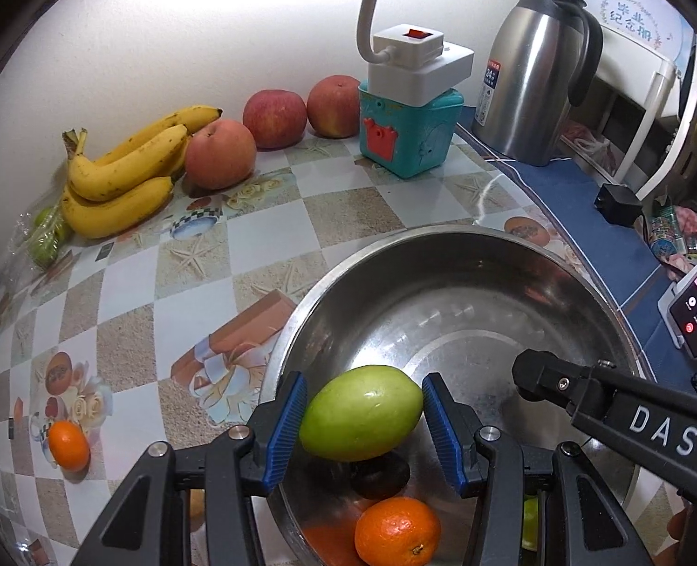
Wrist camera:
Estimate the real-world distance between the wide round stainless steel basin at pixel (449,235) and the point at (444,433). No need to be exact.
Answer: 128 mm.
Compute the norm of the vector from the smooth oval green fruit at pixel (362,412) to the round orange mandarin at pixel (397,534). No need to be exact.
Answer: 58 mm.
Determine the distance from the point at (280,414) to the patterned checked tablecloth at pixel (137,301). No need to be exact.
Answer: 176 mm.
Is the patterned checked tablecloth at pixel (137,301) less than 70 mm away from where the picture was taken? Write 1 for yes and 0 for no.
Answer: 0
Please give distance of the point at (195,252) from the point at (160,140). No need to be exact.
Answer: 134 mm.
